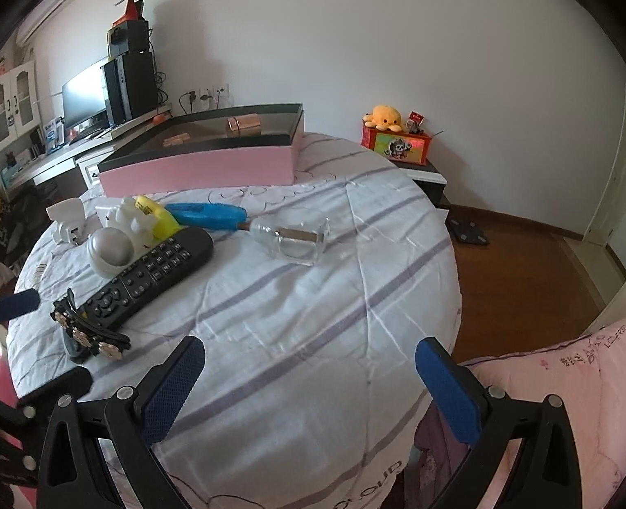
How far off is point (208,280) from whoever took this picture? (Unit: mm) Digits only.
163
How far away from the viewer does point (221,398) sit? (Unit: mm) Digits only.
102
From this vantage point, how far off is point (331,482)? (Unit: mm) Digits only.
78
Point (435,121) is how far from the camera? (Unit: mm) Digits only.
1154
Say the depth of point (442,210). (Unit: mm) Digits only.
1115
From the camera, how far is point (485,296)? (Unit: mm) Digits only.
1050
